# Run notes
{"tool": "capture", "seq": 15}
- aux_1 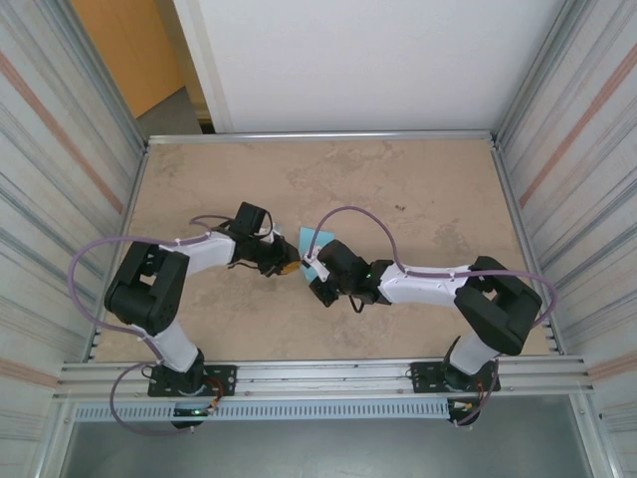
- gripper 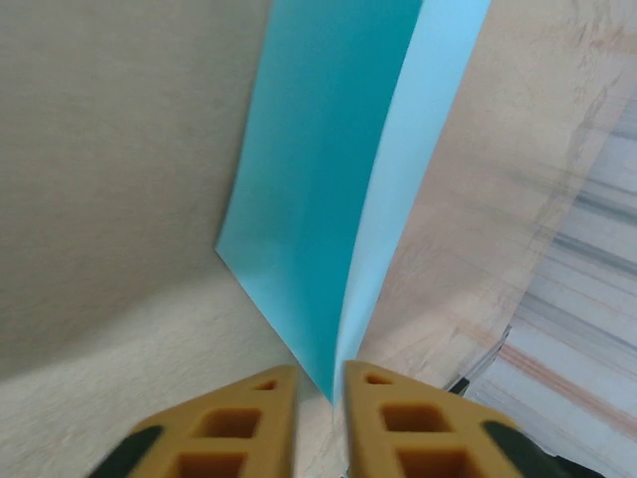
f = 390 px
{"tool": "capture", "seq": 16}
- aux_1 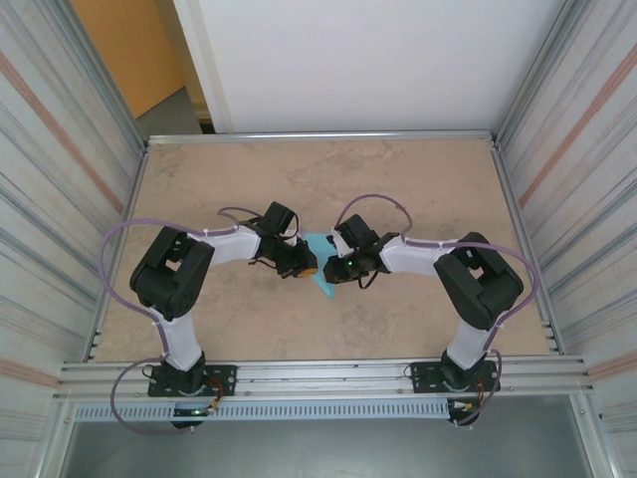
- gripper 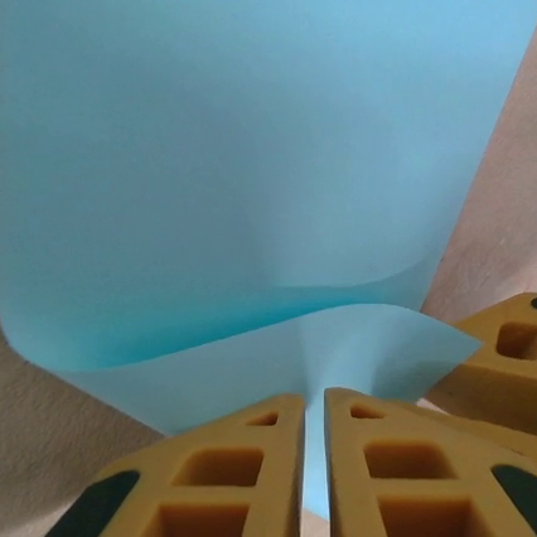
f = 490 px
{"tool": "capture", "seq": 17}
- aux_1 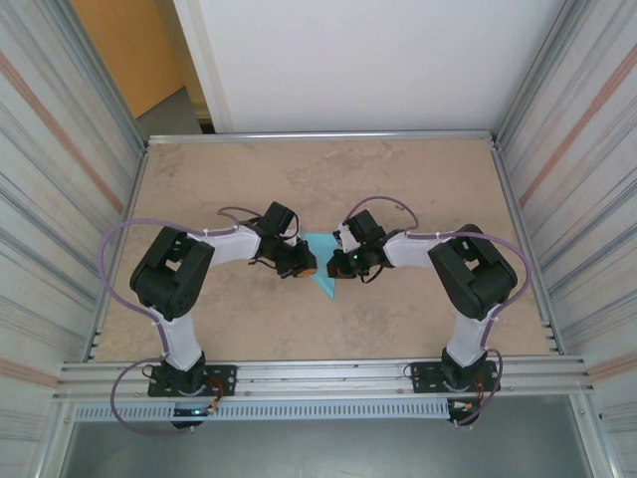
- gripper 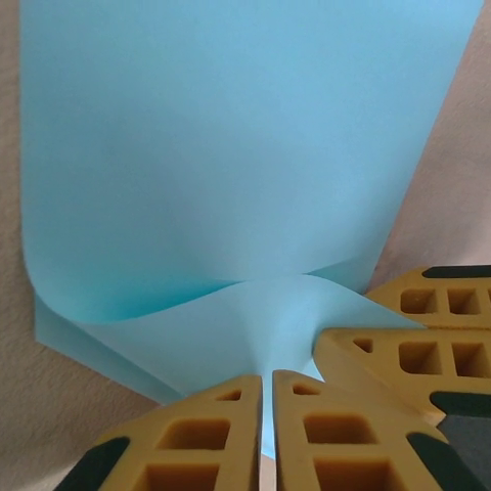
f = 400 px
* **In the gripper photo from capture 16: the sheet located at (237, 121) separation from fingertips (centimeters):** 5.6
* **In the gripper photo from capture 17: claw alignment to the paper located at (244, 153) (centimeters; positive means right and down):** (-0.4, -5.4)
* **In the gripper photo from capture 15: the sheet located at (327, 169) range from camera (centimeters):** 8.1
